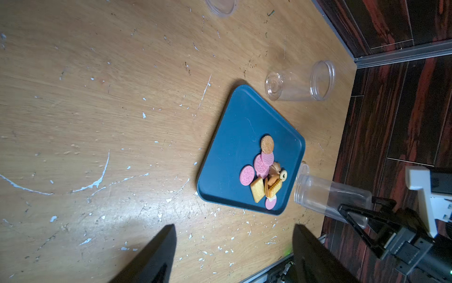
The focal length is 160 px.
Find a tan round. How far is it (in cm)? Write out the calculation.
Location: (267, 144)
Edge pixels: (267, 135), (267, 153)
Size in the image = 153 − 135 = 18 px
True size ≈ 4.1 cm
Distance = focal length × true size ÷ size in the image = 160 × 4.1 ÷ 18 = 36.4 cm
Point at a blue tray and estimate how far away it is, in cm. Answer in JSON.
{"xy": [250, 120], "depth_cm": 34.2}
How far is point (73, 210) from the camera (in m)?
0.191
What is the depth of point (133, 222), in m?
0.234
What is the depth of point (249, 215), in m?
0.393
